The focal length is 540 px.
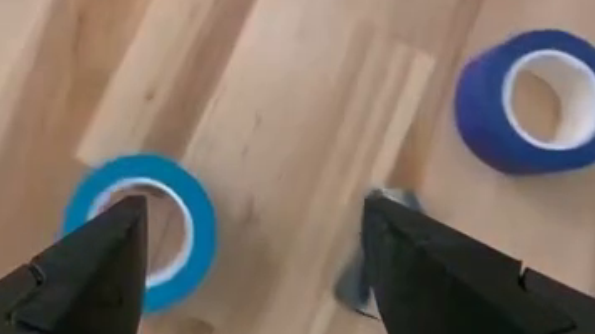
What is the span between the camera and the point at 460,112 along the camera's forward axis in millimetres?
262

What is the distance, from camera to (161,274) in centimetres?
21.3

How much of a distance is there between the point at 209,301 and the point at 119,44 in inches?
4.84

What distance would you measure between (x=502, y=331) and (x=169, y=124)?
192mm

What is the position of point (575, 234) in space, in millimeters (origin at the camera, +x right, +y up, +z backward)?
(125, -30, -272)

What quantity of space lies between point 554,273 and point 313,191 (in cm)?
11.5

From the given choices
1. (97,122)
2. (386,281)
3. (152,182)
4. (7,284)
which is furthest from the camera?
(97,122)

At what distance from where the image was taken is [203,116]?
243 millimetres

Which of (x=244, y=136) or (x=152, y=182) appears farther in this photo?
(x=244, y=136)

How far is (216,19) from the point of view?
0.248 metres

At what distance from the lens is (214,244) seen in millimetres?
216

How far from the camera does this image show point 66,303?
61 millimetres

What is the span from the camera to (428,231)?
0.305ft

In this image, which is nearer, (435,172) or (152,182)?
(152,182)

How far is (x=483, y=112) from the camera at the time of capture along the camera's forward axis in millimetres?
246

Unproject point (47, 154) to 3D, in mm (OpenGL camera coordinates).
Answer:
(-111, 5, -227)

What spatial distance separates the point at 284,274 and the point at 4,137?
139 millimetres
